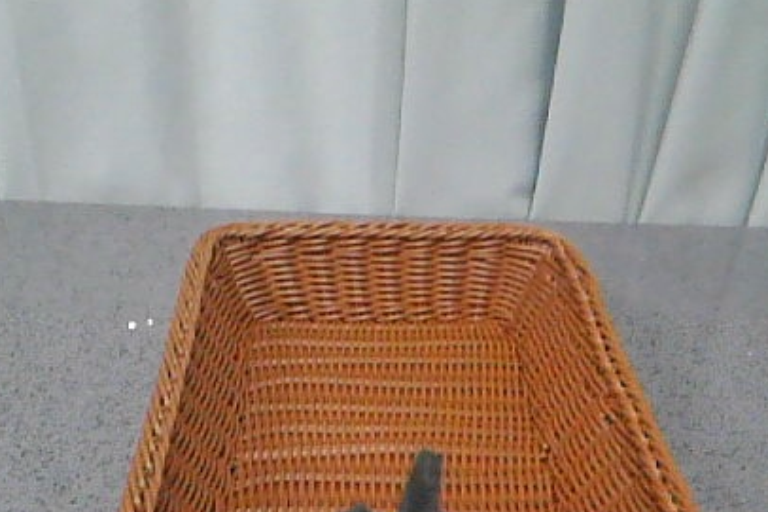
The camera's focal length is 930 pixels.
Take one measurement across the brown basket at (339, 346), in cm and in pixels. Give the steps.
True size ≈ 24.2 cm
Edge pixels: (140, 444), (664, 444)
Size in pixels = 664 - 140 = 524 px
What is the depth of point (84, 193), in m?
0.748
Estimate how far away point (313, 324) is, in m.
0.605
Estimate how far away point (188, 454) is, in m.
0.445
